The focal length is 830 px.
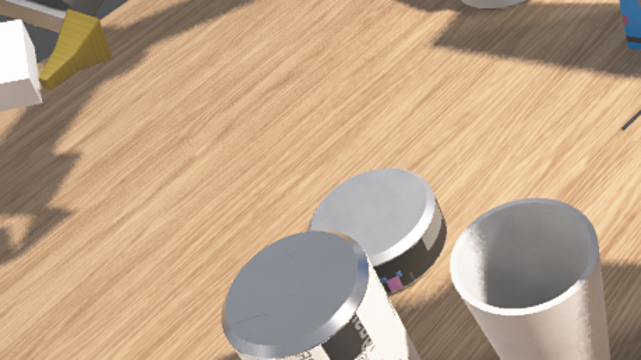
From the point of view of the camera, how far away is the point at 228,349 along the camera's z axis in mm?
536

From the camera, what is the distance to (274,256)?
413mm

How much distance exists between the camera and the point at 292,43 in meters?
0.786

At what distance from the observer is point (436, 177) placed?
57.5 centimetres

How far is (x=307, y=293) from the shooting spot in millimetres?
386

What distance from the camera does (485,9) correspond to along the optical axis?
27.74 inches

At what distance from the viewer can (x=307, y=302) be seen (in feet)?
1.253

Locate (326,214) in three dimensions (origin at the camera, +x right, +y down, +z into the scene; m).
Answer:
(0.004, 0.022, 0.538)

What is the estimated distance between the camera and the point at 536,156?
1.807 ft

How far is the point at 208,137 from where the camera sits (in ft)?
2.369
